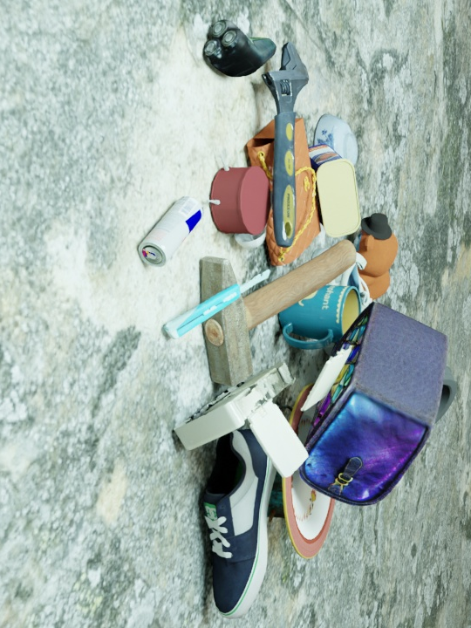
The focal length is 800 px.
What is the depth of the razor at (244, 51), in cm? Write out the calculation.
Edge pixels: (209, 27), (273, 55)
True size across the line of sight ≈ 8.4 cm
Apparent size = √((273 - 209)² + (55 - 27)²) = 70 px
Distance = focal length × true size / apparent size = 800 × 8.4 / 70 = 96.0 cm
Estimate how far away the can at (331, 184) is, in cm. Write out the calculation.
Edge pixels: (323, 142), (339, 237)
True size across the line of sight ≈ 14.1 cm
Apparent size = √((339 - 323)² + (237 - 142)²) = 96 px
Distance = focal length × true size / apparent size = 800 × 14.1 / 96 = 117.5 cm
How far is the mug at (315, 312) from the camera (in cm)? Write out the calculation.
Edge pixels: (285, 341), (360, 295)
True size across the line of sight ≈ 12.7 cm
Apparent size = √((360 - 285)² + (341 - 295)²) = 88 px
Distance = focal length × true size / apparent size = 800 × 12.7 / 88 = 115.5 cm
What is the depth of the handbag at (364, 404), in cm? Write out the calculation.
Edge pixels: (408, 316), (345, 503)
True size across the line of sight ≈ 25.6 cm
Apparent size = √((408 - 345)² + (503 - 316)²) = 197 px
Distance = focal length × true size / apparent size = 800 × 25.6 / 197 = 104.0 cm
